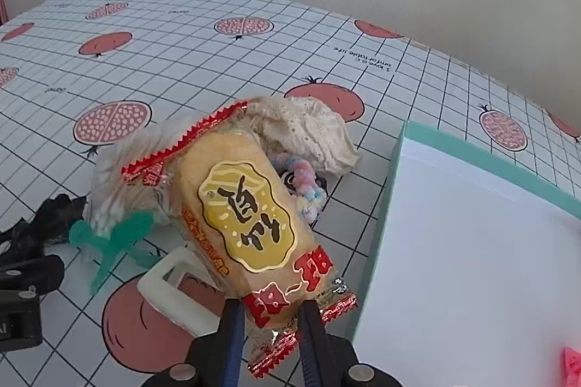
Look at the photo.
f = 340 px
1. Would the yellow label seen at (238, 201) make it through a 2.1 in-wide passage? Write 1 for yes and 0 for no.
1
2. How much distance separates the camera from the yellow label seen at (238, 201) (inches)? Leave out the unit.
4.5
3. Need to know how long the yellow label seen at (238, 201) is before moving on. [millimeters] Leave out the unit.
42
